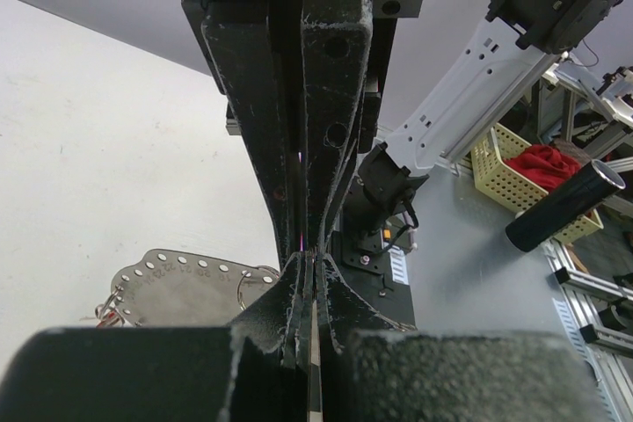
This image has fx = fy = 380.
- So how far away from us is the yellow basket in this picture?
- The camera is 0.826 m from the yellow basket.
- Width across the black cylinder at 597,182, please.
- It's about 0.064 m across.
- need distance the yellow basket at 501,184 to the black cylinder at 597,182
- About 0.195 m apart.
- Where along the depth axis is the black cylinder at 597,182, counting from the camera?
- 0.651 m.
